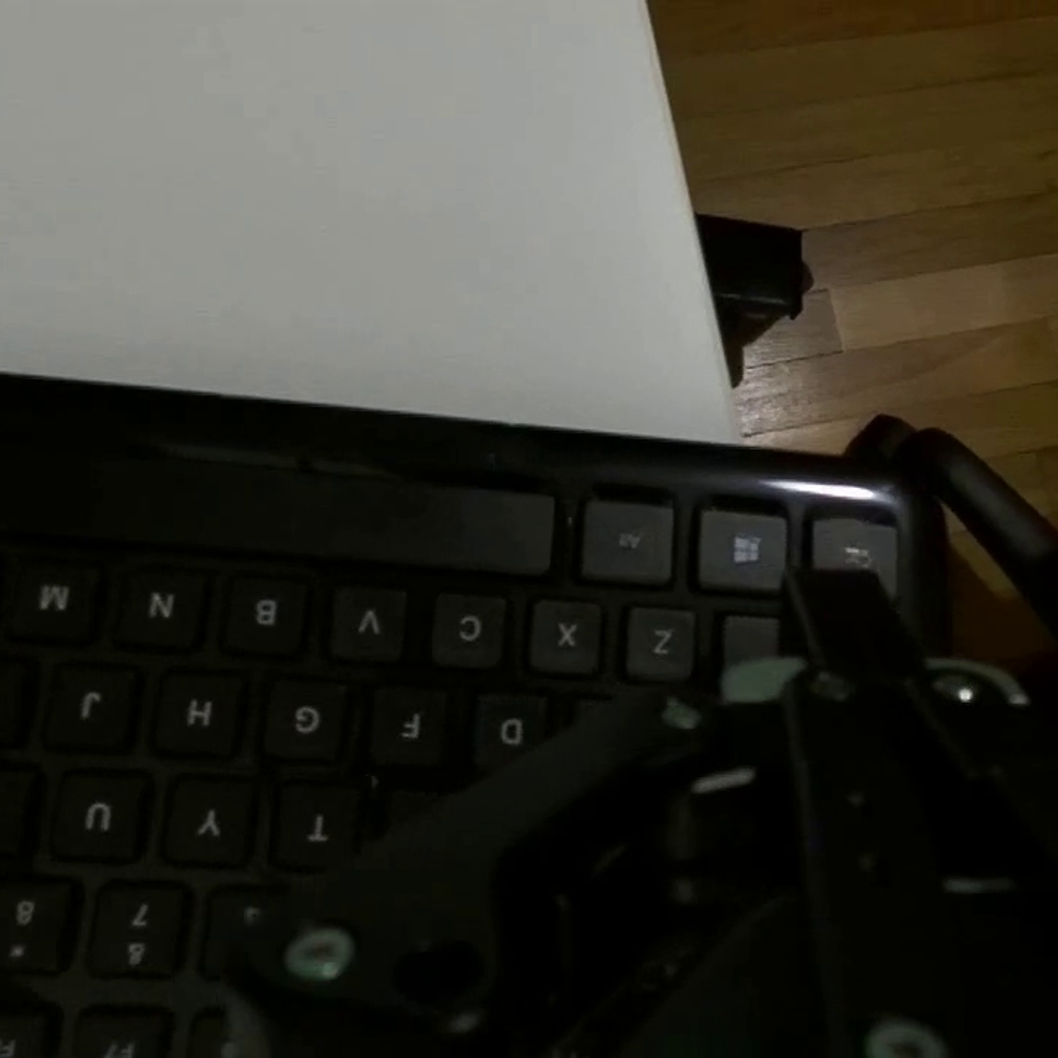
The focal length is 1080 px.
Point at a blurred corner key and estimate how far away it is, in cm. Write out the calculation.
Location: (855, 545)
Endpoints: (812, 543), (896, 562)
Size in pixels = √((896 − 812)² + (562 − 543)²) = 86 px
Physical size ≈ 1.9 cm
Depth = focal length × physical size / size in pixels = 1080 × 1.9 / 86 = 23.9 cm
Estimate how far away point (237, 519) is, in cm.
20.7
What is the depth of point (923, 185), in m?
1.078
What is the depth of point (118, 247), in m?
0.229
